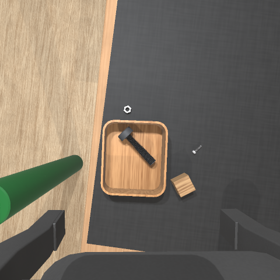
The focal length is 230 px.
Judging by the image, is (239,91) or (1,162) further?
(1,162)

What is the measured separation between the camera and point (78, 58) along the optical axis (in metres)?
1.183

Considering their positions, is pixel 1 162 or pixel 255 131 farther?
pixel 1 162

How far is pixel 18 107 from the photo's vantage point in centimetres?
116.6

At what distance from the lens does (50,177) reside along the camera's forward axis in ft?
2.233

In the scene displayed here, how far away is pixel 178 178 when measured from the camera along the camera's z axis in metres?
0.448

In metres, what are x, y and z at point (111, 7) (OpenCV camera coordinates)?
(-0.059, -0.270, 0.462)

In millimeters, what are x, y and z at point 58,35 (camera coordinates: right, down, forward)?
(-434, -550, 1175)

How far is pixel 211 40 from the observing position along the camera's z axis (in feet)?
1.555

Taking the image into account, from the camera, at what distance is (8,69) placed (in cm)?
116.1

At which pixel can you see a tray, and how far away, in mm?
(130, 163), 463 mm

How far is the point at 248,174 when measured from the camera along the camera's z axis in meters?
0.481

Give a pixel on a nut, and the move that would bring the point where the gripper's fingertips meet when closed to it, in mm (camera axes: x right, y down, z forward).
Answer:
(127, 107), offset (-27, -117, 316)

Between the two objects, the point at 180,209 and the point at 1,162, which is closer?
the point at 180,209

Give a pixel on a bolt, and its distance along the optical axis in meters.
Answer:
[137, 145], 0.444 meters

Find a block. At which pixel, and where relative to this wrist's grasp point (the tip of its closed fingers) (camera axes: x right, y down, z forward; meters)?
(182, 184), offset (0.079, 0.034, 0.298)

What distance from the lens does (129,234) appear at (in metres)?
0.468

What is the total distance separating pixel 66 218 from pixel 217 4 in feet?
3.712

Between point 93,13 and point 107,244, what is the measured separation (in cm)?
115.2

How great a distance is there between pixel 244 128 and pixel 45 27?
1.144 metres

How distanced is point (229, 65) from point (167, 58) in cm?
12.7
